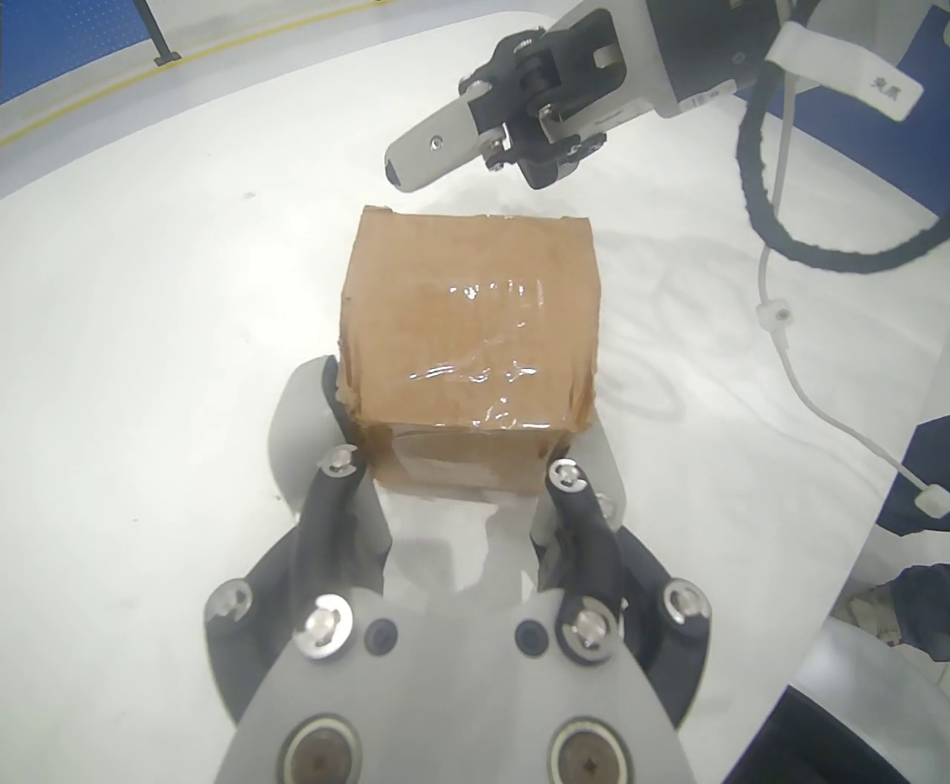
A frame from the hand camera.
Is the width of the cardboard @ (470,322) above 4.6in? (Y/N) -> N
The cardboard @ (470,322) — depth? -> 4.0in
